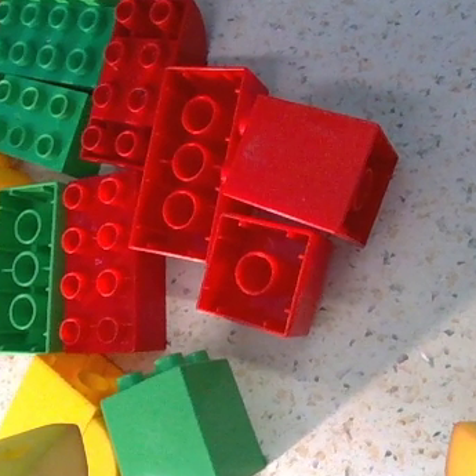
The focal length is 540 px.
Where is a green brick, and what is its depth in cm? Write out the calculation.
Location: (181, 433)
Edge pixels: (116, 457), (245, 407)
Apparent size = √((245 - 116)² + (457 - 407)²) = 138 px
Actual size ≈ 4.3 cm
Depth = focal length × actual size / apparent size = 540 × 4.3 / 138 = 16.8 cm
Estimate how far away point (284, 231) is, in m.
0.159
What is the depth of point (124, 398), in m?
0.164
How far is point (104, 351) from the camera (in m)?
0.184
